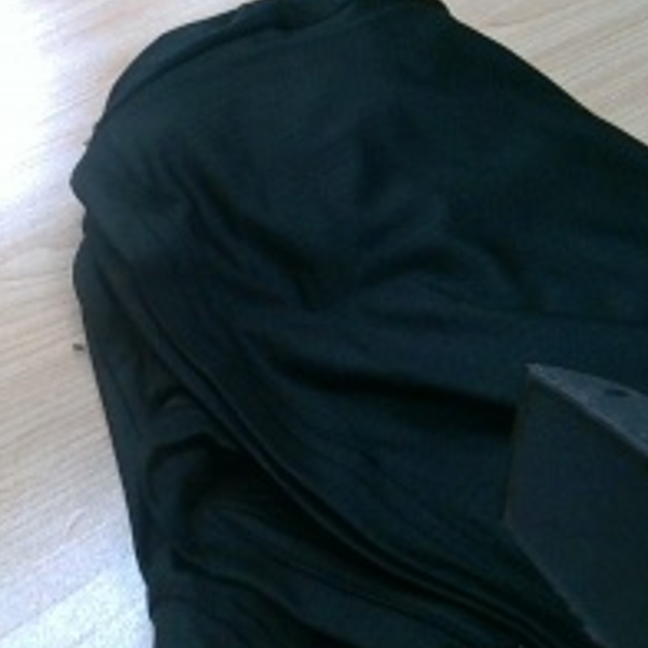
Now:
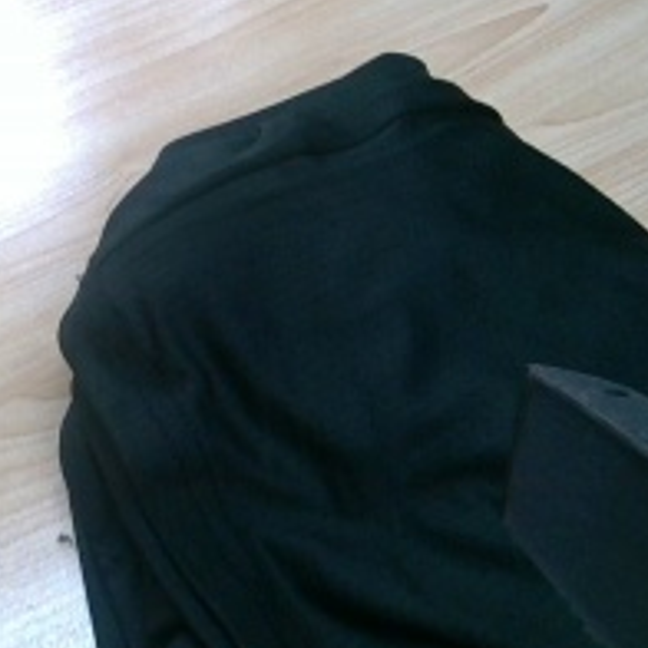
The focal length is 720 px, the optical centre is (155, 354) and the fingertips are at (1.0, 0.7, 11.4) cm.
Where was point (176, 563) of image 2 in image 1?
[171, 340]
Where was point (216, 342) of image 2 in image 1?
[201, 173]
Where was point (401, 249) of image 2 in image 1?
[355, 99]
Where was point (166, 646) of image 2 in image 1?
[164, 403]
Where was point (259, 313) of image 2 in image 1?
[237, 150]
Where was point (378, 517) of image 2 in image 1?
[336, 310]
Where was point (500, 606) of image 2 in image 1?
[431, 355]
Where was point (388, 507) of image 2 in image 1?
[345, 300]
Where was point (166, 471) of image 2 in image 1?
[163, 267]
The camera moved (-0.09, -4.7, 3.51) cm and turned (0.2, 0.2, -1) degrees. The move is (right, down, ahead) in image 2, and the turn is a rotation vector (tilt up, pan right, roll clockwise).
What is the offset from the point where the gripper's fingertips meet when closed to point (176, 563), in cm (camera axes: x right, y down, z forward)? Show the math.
In image 1: (171, 340)
Lens distortion: small
Without the rotation = (171, 340) rotated by (-0.2, -0.2, 1) degrees = (169, 343)
Shift in y = 343 − 563 = -220 px
Pixels from centre = 343 − 354 = -11 px
Depth = (focal length × move down − pixels from centre × move ahead) ÷ shift = (720 × (-4.7) − (-11) × 3.51) ÷ (-220) = (-3384 − (-38.61)) ÷ (-220) = -3345.39 ÷ (-220) = 15.2 cm
Right of the camera = (x − centre x) × depth ÷ focal length = (176 − 155) × 15.2 ÷ 720 = 0.4 cm
Down from the camera = (y − centre y) × depth ÷ focal length = (563 − 354) × 15.2 ÷ 720 = 4.4 cm
From the fingertips = (right, down, depth) − fingertips = (0.4, 4.4, 15.2) − (1.0, 0.7, 11.4) = (-0.6, 3.7, 3.8) cm
Is that point where the fingertips would close? no
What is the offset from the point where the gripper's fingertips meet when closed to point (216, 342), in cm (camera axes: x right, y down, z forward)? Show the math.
In image 1: (201, 173)
Lens distortion: small
Without the rotation = (201, 173) rotated by (-0.2, -0.2, 1) degrees = (202, 177)
Shift in y = 177 − 342 = -165 px
Pixels from centre = 177 − 354 = -177 px
Depth = (focal length × move down − pixels from centre × move ahead) ÷ shift = (720 × (-4.7) − (-177) × 3.51) ÷ (-165) = (-3384 − (-621.27)) ÷ (-165) = -2762.73 ÷ (-165) = 16.7 cm
Right of the camera = (x − centre x) × depth ÷ focal length = (216 − 155) × 16.7 ÷ 720 = 1.4 cm
Down from the camera = (y − centre y) × depth ÷ focal length = (342 − 354) × 16.7 ÷ 720 = -0.3 cm
From the fingertips = (right, down, depth) − fingertips = (1.4, -0.3, 16.7) − (1.0, 0.7, 11.4) = (0.4, -1.0, 5.3) cm
Is that point where the fingertips would close? no
